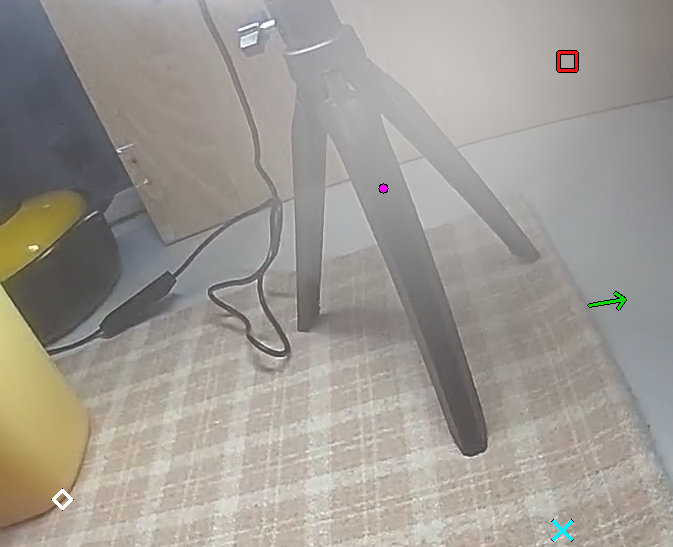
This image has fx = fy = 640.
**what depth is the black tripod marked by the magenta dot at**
Around 25.6 cm

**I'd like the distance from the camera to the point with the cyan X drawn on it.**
Around 21.9 cm

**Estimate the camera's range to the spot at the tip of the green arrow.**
Around 30.9 cm

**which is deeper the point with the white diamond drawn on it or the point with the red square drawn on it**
The point with the red square drawn on it

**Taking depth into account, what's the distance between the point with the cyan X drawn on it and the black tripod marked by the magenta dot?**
Around 15.1 cm

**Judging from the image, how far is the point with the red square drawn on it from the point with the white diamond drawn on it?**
Around 49.1 cm

